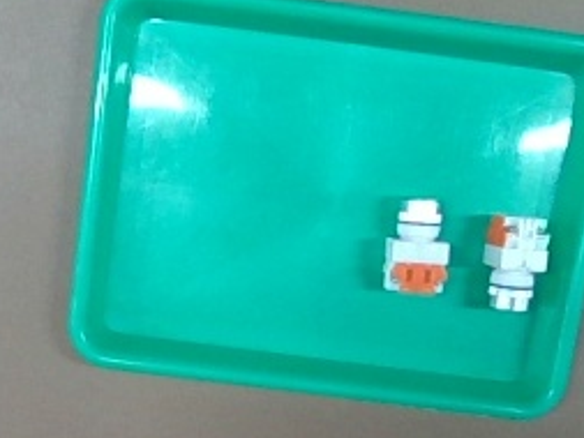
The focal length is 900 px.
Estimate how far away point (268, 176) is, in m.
0.605
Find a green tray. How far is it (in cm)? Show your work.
Position in the image: (243, 220)
Edges: (317, 392), (368, 8)
Span in pixels = √((368 − 317)² + (392 − 8)²) = 387 px
Real span ≈ 25.1 cm
Depth = focal length × real span / span in pixels = 900 × 25.1 / 387 = 58.4 cm
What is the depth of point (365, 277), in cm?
61.6
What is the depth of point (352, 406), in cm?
63.3
